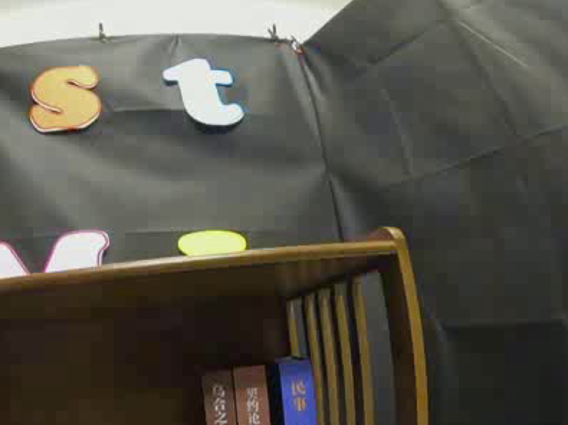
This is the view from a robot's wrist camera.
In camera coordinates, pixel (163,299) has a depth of 529 mm.
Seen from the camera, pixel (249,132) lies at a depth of 1453 mm.
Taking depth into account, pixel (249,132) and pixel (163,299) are 1008 mm apart.
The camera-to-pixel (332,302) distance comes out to 581 mm.
